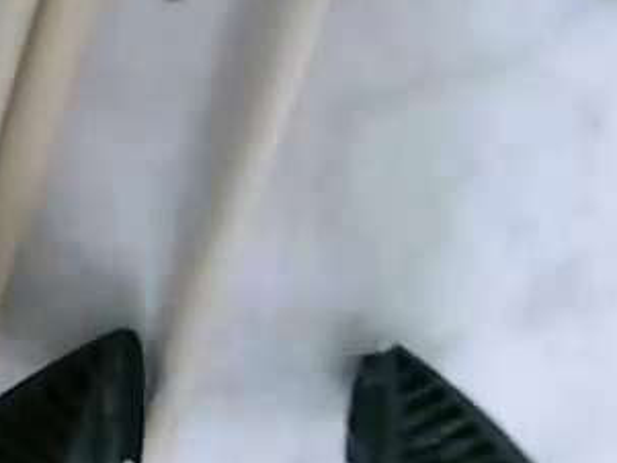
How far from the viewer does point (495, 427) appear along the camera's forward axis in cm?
11.0

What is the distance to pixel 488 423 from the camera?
0.110m

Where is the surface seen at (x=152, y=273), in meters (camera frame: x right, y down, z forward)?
(-0.022, 0.006, 0.127)

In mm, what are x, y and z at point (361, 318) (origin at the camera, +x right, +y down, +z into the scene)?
(7, 12, 133)

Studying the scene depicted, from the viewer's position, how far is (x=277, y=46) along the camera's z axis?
115mm

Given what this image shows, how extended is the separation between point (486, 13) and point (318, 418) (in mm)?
62

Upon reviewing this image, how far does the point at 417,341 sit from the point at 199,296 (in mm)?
32

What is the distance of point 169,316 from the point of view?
0.129m

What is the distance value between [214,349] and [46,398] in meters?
0.029

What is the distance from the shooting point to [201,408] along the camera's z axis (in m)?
0.136

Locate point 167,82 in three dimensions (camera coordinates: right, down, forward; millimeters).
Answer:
(-18, -19, 116)

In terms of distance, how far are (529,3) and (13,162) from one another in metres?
0.068

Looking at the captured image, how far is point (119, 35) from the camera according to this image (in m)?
0.113

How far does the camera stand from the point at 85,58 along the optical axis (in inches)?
4.47

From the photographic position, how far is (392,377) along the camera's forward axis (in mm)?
118

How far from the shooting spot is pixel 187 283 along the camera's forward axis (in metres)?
0.127

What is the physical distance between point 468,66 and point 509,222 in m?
0.023
